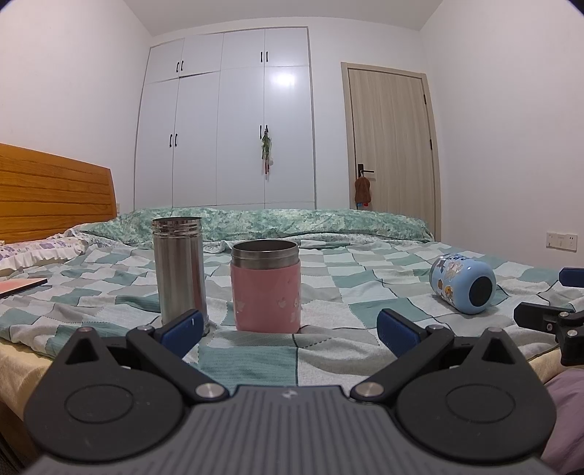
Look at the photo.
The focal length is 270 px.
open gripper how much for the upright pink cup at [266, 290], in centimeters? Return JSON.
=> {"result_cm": 7.8}
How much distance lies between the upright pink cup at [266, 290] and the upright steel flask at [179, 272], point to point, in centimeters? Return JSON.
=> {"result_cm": 9.9}
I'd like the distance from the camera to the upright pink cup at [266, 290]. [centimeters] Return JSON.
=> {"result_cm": 28.6}
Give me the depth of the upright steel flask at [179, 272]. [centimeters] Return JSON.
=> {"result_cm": 28.2}
